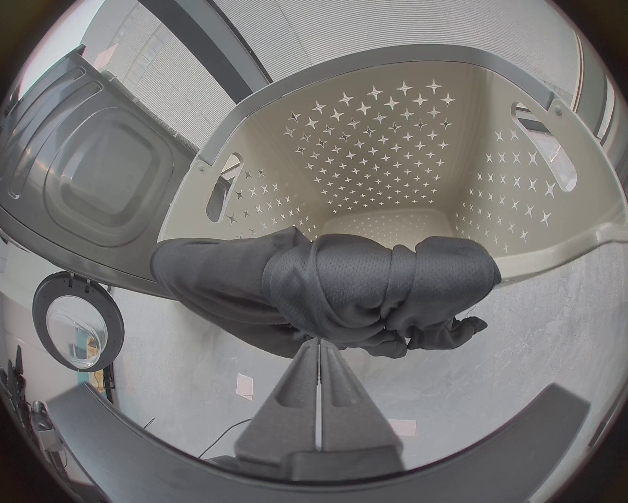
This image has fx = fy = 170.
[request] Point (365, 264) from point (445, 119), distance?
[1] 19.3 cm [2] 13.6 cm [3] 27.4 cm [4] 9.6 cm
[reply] 3
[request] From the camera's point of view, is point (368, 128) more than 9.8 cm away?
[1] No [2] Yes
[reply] 2
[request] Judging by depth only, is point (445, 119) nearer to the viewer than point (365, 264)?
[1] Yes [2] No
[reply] 2
